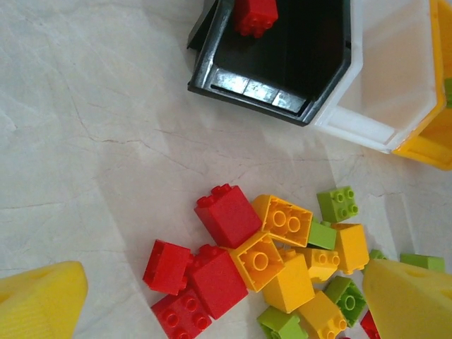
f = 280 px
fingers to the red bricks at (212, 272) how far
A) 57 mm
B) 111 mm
B) 111 mm
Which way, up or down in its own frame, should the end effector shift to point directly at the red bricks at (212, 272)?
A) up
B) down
B) down
